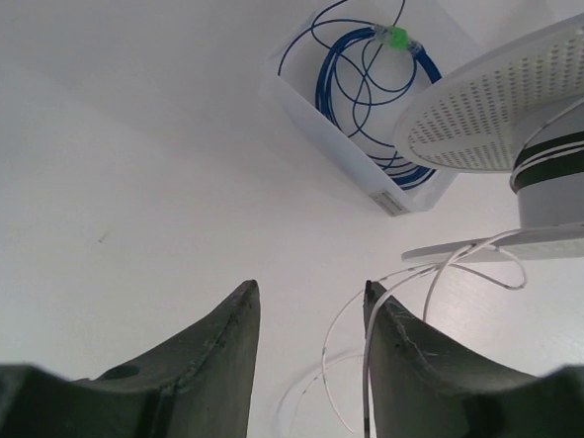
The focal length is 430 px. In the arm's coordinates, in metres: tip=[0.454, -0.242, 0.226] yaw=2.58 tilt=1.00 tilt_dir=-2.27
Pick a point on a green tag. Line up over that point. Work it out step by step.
Green tag: at (398, 42)
Spot straight below the gripper: (260, 285)
Gap right in the image ≈ 0.119 m
Gap up in the image ≈ 0.215 m
Image right, in the arm's axes = (cos(yaw), sin(yaw)) = (cos(2.58), sin(2.58)) = (-0.846, 0.533)
Image up, in the arm's axes = (-sin(yaw), cos(yaw)) = (-0.533, -0.846)
Move = gap right * image right + gap up * image up = 0.119 * (-0.846, 0.533) + 0.215 * (-0.533, -0.846) = (-0.215, -0.118) m
Target = tip + move = (0.454, -0.242) + (-0.215, -0.118) = (0.239, -0.360) m
Distance to move = sqrt((-0.215)^2 + (-0.118)^2) = 0.245 m
Lined up before moving (within 0.02 m)? 0.245 >= 0.02, so no
